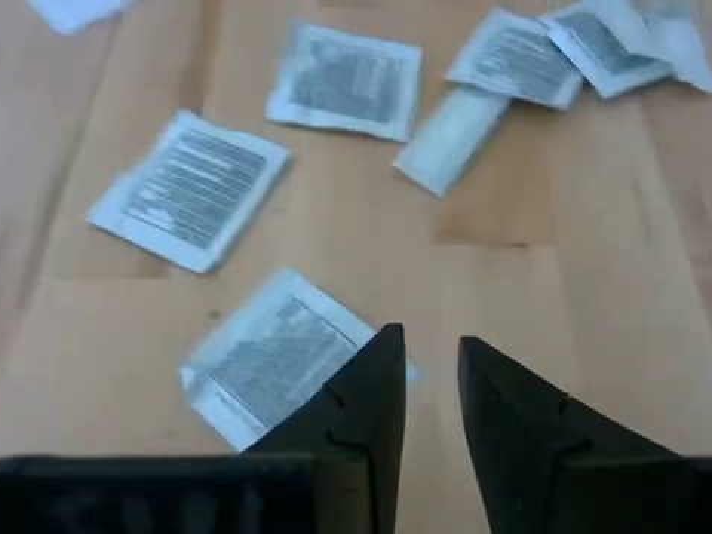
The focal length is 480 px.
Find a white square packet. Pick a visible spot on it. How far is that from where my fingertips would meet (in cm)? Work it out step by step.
Where the fingertips would meet: at (430, 354), depth ≈ 11.0 cm
White square packet: at (349, 74), depth ≈ 19.3 cm
Ahead = object depth - fingertip depth = 19.3 - 11.0 = 8.3 cm
Right of the fingertips ≈ -2.5 cm
Down from the fingertips ≈ -9.8 cm
Total distance = √(ahead² + right² + down²) = √(8.3² + (-2.5)² + (-9.8)²) = 13.1 cm
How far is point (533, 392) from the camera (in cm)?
7.7
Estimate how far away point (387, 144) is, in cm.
18.1
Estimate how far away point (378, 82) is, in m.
0.19
